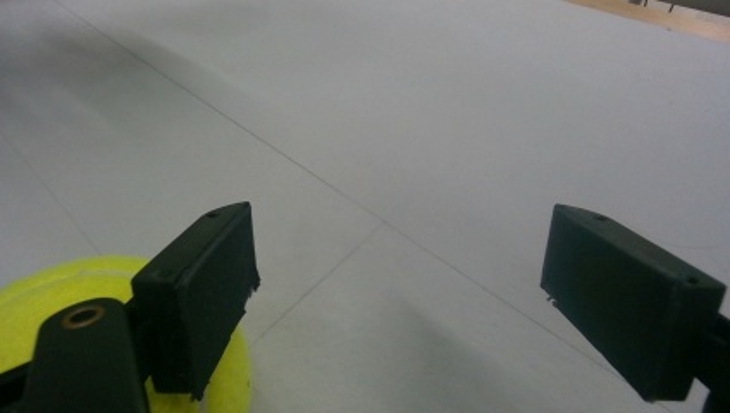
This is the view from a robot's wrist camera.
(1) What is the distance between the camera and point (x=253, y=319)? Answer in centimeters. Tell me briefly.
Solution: In camera coordinates, point (x=253, y=319) has a depth of 13.8 centimeters.
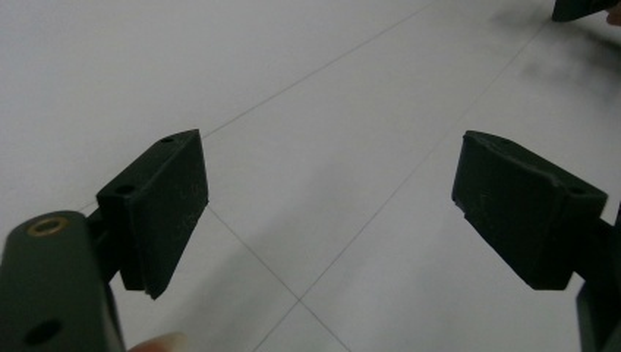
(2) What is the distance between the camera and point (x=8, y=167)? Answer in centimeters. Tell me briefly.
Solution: In camera coordinates, point (x=8, y=167) has a depth of 13.7 centimeters.
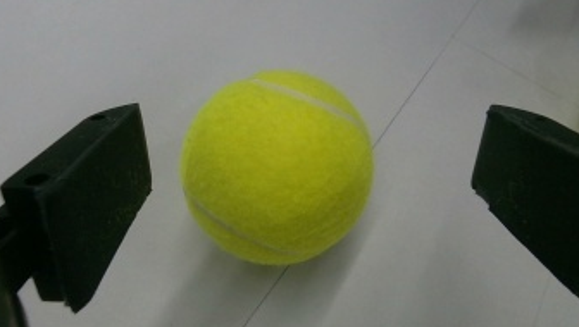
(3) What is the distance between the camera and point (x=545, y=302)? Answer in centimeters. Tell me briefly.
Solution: In camera coordinates, point (x=545, y=302) has a depth of 15.5 centimeters.
